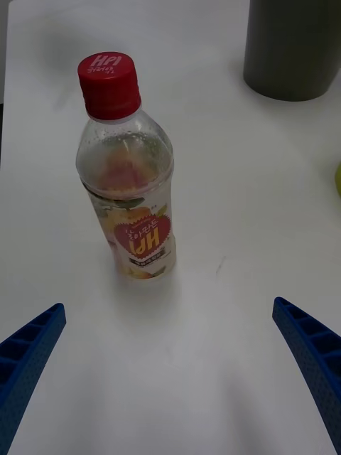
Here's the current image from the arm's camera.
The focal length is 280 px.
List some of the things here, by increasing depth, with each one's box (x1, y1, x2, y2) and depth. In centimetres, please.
- plastic bottle: [76, 52, 175, 279], 16.5 cm
- dark gray cup: [244, 0, 341, 101], 40.2 cm

